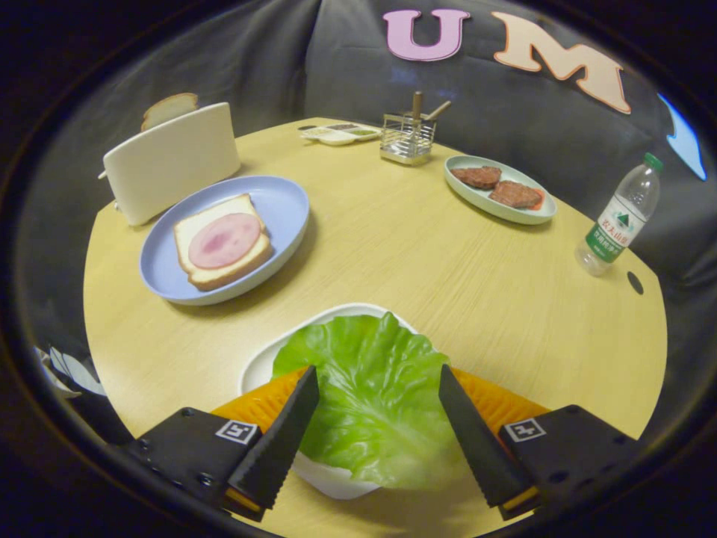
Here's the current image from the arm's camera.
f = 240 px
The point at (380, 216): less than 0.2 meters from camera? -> no
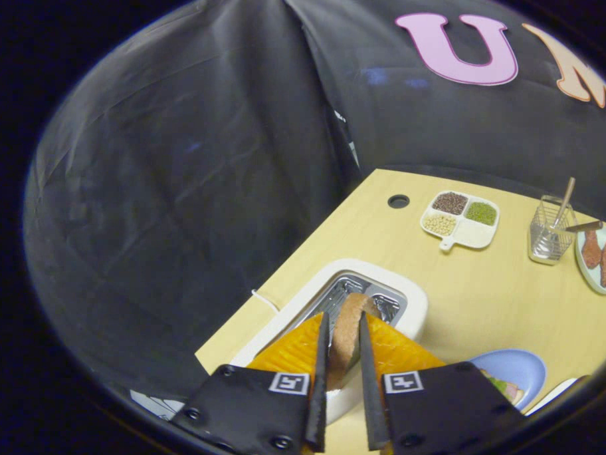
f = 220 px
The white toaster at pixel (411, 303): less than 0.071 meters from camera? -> no
